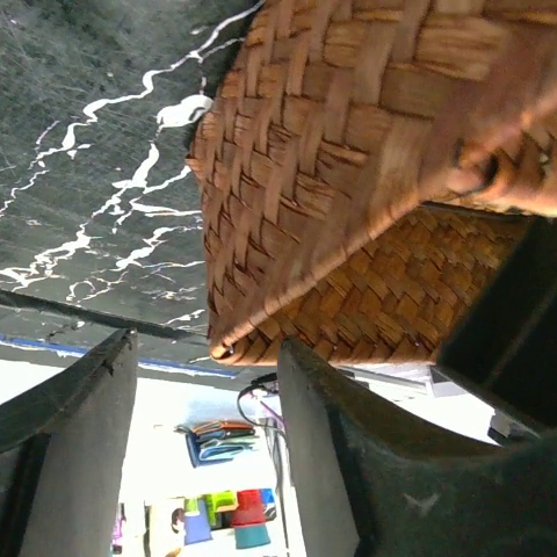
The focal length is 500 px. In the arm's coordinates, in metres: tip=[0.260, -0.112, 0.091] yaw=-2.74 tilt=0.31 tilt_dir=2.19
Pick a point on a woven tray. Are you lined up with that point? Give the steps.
Woven tray: at (497, 105)
Spot straight below the gripper: (192, 156)
Gap right in the image ≈ 0.041 m
Gap up in the image ≈ 0.092 m
Image right, in the arm's axes = (cos(yaw), sin(yaw)) = (cos(-2.74), sin(-2.74)) = (-0.920, -0.391)
Image up, in the arm's axes = (-sin(yaw), cos(yaw)) = (0.391, -0.920)
Move = gap right × image right + gap up × image up = 0.041 × (-0.920, -0.391) + 0.092 × (0.391, -0.920) = (-0.002, -0.101) m
New position = tip + move = (0.260, -0.112) + (-0.002, -0.101) = (0.258, -0.213) m
Length of the move = √((-0.002)² + (-0.101)²) = 0.101 m
Lined up (within 0.02 m)? 0.101 ≥ 0.02, so no
